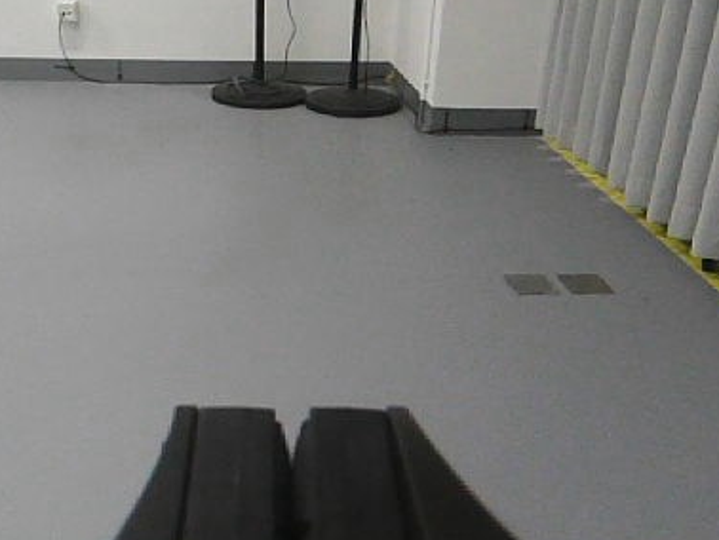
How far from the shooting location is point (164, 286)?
2.194 metres

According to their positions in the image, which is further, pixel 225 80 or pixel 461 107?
pixel 225 80

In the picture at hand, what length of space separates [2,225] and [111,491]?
1.184 metres

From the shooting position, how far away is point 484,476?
5.345 ft

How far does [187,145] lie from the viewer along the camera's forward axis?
3152mm

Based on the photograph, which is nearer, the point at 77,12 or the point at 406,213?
the point at 406,213

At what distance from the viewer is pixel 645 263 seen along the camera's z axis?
246.8 cm

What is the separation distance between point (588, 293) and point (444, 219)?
1.722 ft

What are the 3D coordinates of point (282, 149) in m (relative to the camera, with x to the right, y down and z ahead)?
(-0.261, -0.409, 3.161)

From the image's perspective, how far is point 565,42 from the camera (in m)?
3.146

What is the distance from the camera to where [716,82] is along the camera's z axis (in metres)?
2.311

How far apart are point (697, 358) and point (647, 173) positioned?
765 millimetres

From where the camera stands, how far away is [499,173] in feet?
9.987

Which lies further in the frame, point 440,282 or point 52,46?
point 52,46

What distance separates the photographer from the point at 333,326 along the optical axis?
6.782 feet

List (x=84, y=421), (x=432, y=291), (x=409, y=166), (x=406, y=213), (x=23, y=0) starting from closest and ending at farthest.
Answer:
(x=84, y=421), (x=432, y=291), (x=406, y=213), (x=409, y=166), (x=23, y=0)

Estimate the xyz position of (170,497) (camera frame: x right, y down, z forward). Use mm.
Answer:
(-22, 27, 111)

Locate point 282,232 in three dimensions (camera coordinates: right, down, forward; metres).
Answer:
(-0.207, -0.100, 2.511)

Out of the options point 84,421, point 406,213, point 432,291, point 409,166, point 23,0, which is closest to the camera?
point 84,421

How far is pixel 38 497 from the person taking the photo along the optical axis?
1501mm

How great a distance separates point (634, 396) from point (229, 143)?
1761 millimetres

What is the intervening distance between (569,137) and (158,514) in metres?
3.164

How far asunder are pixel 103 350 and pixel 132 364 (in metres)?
0.082
